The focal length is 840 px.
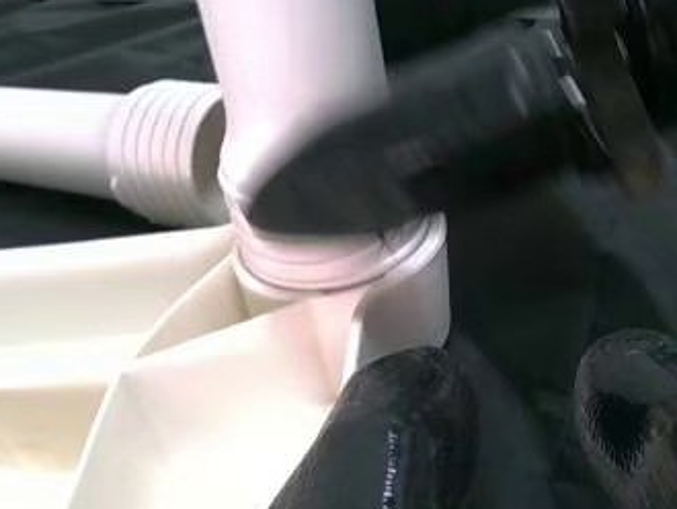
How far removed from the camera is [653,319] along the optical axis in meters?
0.213

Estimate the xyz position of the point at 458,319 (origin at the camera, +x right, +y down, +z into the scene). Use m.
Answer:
(0.033, 0.019, 0.227)

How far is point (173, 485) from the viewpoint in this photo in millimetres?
172

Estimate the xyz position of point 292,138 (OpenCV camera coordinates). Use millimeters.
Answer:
(-9, -21, 160)

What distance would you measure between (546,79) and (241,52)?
56 mm

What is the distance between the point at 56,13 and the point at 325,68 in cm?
38.7

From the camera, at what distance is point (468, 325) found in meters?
0.224

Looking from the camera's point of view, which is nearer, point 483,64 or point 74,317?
point 483,64

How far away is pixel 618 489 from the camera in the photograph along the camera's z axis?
0.084m

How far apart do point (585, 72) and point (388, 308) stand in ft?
0.210

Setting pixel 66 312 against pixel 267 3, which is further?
pixel 66 312

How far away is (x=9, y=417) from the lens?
18.3 centimetres

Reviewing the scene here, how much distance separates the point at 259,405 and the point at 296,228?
0.129 feet

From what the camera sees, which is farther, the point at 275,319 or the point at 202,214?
the point at 202,214

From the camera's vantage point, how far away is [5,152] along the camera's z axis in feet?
0.886

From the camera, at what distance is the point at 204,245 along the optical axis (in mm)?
203

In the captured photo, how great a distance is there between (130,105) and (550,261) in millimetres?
131

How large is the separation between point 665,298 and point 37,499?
0.163 m

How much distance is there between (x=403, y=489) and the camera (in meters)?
0.065

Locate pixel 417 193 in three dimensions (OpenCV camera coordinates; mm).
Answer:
(14, -11, 156)

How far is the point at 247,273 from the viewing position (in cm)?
18.1
